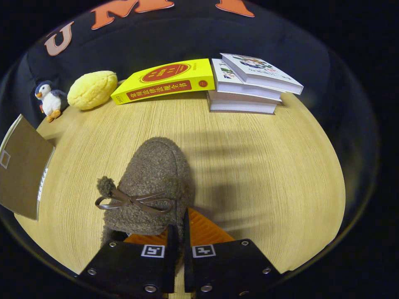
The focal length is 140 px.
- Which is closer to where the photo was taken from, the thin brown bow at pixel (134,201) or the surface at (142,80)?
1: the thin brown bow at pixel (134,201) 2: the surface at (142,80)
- 1
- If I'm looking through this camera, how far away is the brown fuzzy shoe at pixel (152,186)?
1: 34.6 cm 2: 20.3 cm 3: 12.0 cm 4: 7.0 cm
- 3
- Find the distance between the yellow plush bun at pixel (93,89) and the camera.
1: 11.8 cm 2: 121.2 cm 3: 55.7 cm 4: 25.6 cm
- 4
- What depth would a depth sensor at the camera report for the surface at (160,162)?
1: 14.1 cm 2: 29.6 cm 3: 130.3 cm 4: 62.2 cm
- 1
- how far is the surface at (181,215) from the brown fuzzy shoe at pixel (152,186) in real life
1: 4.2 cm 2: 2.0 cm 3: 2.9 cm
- 1
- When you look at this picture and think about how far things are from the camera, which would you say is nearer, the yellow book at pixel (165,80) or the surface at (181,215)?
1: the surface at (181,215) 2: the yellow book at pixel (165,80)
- 1
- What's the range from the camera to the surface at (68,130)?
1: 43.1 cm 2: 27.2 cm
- 2
